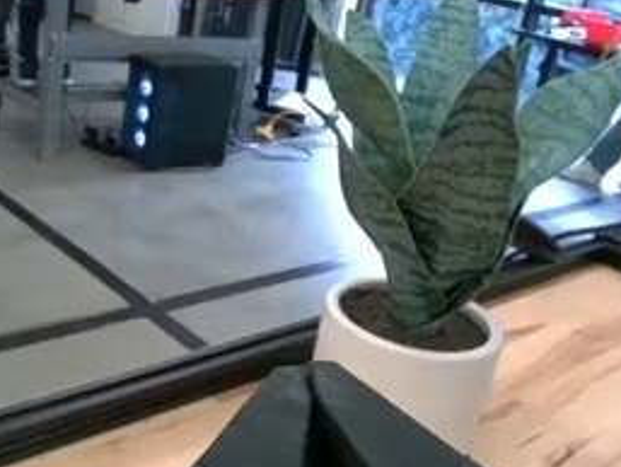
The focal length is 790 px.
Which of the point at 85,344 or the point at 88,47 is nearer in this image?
the point at 85,344

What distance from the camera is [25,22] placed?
11.215 ft

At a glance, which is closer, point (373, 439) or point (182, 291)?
point (373, 439)

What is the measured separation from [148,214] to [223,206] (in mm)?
334

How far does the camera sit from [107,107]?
360.3 centimetres

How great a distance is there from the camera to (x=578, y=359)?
0.585 meters

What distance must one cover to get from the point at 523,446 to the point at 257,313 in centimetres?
188.3

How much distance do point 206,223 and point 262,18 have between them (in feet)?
4.100

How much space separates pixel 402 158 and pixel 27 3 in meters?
3.414

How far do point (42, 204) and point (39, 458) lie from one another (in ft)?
8.489

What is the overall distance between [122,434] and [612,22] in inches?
162.88

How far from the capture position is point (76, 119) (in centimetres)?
355.4

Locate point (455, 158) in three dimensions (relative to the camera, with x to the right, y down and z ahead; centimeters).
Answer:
(6.1, -3.2, 34.7)

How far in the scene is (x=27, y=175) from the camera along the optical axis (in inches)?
119.15

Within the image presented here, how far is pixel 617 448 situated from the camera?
479 millimetres

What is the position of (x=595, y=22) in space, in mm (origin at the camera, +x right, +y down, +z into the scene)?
(1400, -1040, 4083)

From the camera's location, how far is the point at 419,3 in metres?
5.163

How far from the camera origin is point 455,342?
0.415m

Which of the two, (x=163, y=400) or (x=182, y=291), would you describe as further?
(x=182, y=291)

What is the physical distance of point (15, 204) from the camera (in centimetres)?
274.8

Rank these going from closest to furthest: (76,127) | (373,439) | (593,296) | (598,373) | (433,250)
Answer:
(373,439) → (433,250) → (598,373) → (593,296) → (76,127)

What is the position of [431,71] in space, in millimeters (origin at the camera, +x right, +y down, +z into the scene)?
(60, -82, 411)

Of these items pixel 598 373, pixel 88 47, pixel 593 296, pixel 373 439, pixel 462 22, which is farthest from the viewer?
pixel 88 47
